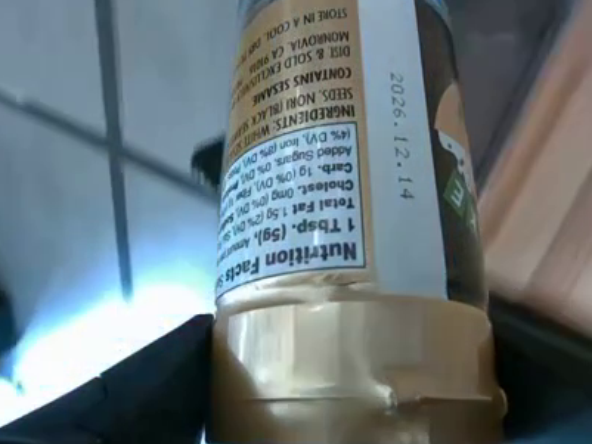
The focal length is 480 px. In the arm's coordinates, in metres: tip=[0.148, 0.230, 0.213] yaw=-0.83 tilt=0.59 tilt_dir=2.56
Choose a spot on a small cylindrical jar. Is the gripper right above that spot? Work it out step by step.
Small cylindrical jar: at (353, 359)
Spot straight below the gripper: (347, 338)
Error right in the picture ≈ 0.012 m
Error up in the picture ≈ 0.016 m (as if seen from straight overhead; perspective puts the point's pixel below the landing spot)
Picture right, in the arm's axes = (cos(yaw), sin(yaw)) = (cos(-0.83), sin(-0.83)) = (0.675, -0.738)
Picture up, in the arm's axes = (-sin(yaw), cos(yaw)) = (0.738, 0.675)
Move = error right · picture right + error up · picture up = 0.012 · (0.675, -0.738) + 0.016 · (0.738, 0.675) = (0.020, 0.002) m
Goal = tip + move = (0.148, 0.230) + (0.020, 0.002) = (0.168, 0.232) m
Length of the move = √(0.020² + 0.002²) = 0.02010 m
Lined up (within 0.02 m)? 0.02010 ≥ 0.02, so no
